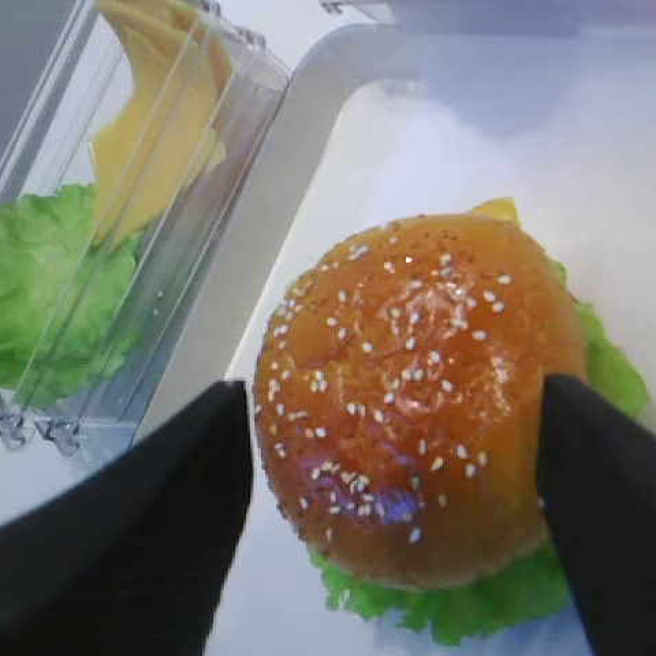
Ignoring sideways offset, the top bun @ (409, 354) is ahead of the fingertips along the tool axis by 2.4 centimeters.
